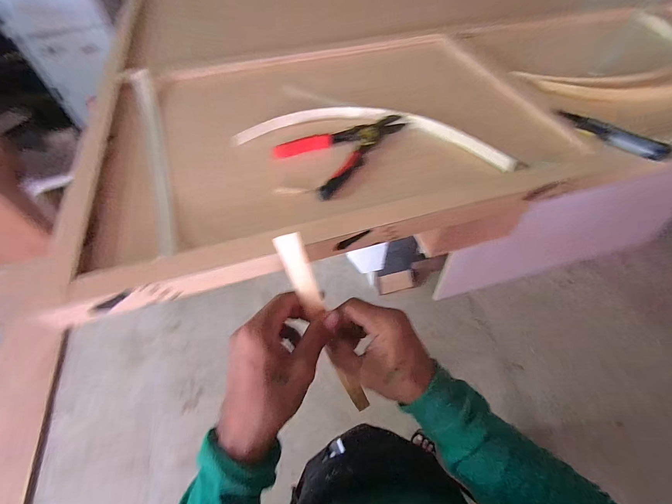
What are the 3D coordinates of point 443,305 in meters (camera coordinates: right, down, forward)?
(0.634, 0.313, 1.777)

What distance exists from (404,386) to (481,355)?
159.2 centimetres

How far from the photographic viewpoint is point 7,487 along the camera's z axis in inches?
45.98

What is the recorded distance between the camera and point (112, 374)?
55.53 inches

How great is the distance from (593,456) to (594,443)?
0.182 feet

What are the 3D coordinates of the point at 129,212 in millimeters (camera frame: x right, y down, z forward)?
(-316, -60, 462)

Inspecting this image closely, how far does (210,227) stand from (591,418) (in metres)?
1.76

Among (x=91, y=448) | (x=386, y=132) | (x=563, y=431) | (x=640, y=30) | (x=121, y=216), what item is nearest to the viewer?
(x=121, y=216)

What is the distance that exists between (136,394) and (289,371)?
1.53 metres

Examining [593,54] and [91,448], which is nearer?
[593,54]

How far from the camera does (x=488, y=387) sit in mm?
1633

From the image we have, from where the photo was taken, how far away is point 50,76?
1.98 metres

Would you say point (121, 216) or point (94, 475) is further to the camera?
point (94, 475)

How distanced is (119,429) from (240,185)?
1.44 m

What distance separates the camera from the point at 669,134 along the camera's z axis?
1.820 ft

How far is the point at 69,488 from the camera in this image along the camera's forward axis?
1163 mm

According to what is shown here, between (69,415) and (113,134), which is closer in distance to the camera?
(113,134)

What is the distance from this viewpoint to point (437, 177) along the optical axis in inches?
17.77

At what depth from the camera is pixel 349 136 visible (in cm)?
52.2

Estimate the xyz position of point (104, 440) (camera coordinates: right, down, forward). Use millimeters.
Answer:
(-976, 797, 1273)

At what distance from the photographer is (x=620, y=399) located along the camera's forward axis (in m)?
1.25

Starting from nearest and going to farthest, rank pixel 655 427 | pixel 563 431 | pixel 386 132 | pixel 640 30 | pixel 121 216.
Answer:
1. pixel 121 216
2. pixel 386 132
3. pixel 640 30
4. pixel 655 427
5. pixel 563 431

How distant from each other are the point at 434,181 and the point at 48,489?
175.0cm
